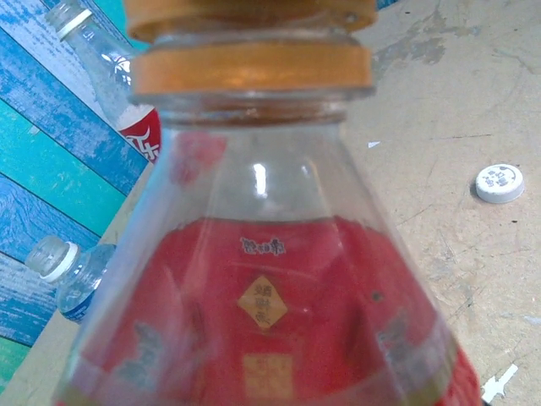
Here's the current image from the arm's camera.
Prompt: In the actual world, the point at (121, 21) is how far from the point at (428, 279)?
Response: That's roughly 30.1 in.

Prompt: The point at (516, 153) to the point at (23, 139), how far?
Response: I get 25.3 in.

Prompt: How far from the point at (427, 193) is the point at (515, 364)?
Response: Around 5.6 in, point to point.

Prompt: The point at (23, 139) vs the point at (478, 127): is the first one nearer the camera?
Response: no

